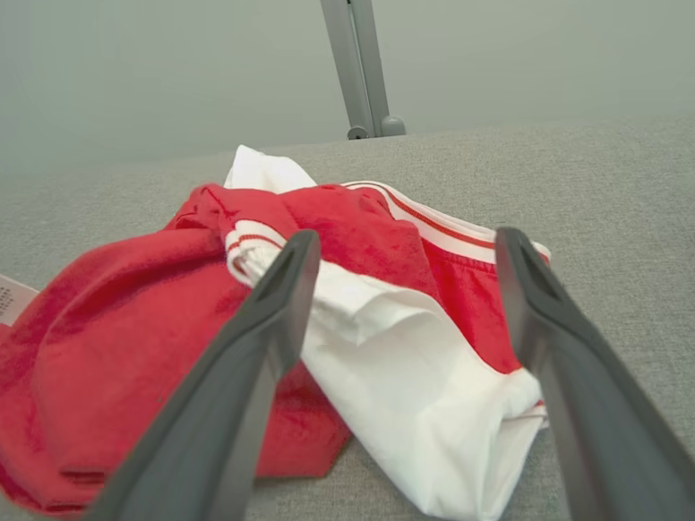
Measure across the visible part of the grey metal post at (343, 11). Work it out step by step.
Real span: about 7.3 cm
Edge pixels: (323, 16), (372, 5)
Apparent span = sqrt((372 - 323)^2 + (16 - 5)^2) = 50 px
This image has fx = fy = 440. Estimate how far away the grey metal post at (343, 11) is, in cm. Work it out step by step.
Depth = focal length * real span / apparent span = 440 * 7.3 / 50 = 64.2 cm
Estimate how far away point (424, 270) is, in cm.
20.0
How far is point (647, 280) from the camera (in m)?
0.237
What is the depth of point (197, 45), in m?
0.687
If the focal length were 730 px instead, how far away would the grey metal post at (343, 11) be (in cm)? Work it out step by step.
Depth = focal length * real span / apparent span = 730 * 7.3 / 50 = 106.6 cm
